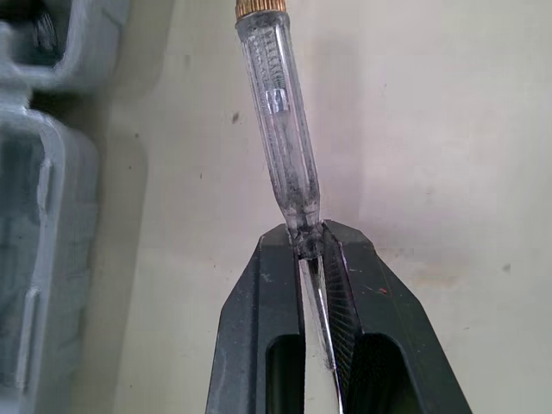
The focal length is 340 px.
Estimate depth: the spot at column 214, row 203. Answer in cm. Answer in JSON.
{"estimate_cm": 11.4}
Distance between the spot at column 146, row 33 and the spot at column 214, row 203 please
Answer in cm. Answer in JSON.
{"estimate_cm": 6.3}
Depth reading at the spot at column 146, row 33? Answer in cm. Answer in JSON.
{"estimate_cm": 11.5}
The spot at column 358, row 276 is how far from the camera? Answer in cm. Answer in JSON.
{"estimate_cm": 7.0}
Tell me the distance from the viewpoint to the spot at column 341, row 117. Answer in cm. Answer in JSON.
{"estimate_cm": 10.3}
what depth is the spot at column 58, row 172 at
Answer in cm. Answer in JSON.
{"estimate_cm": 10.7}
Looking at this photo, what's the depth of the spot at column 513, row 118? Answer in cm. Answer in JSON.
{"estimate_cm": 9.5}
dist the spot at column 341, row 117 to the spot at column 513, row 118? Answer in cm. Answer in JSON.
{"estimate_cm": 4.9}
